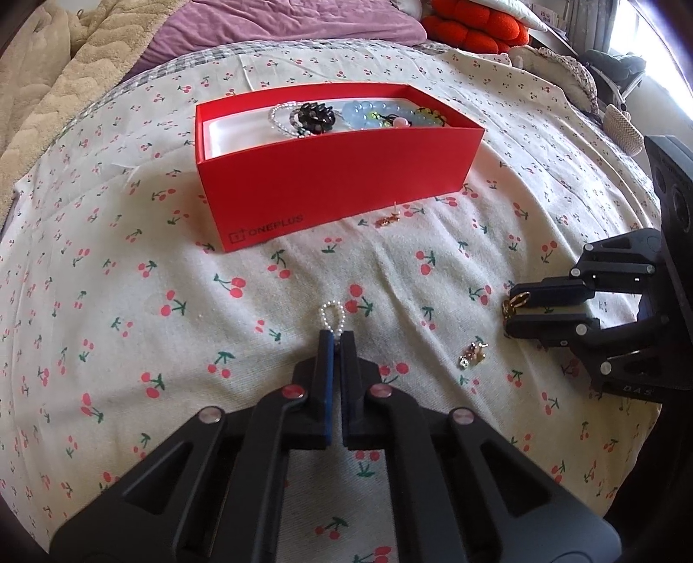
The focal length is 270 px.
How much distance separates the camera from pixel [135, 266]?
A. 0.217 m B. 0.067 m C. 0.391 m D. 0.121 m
D.

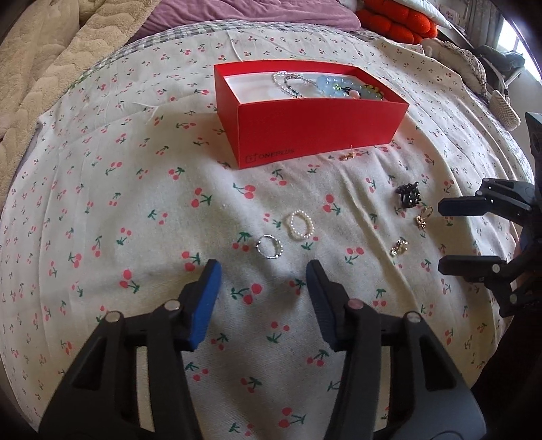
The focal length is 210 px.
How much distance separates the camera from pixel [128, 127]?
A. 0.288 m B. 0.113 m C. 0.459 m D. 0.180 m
D.

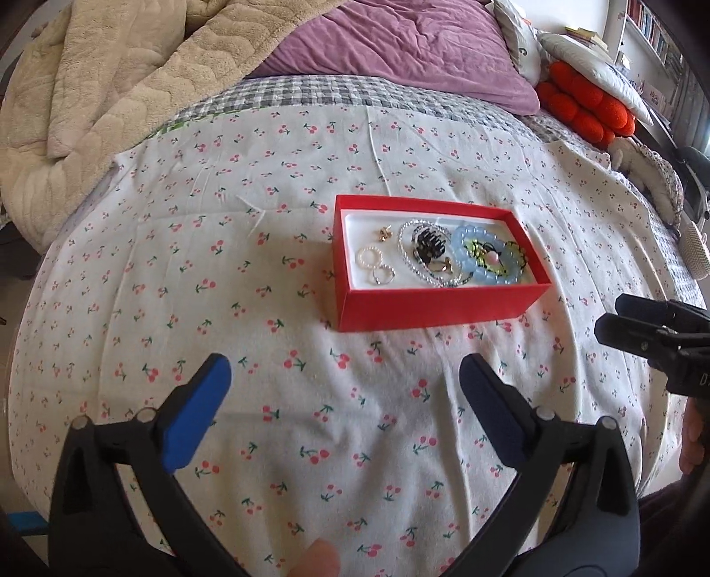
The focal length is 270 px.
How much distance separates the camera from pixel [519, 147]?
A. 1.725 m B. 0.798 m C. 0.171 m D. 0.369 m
D.

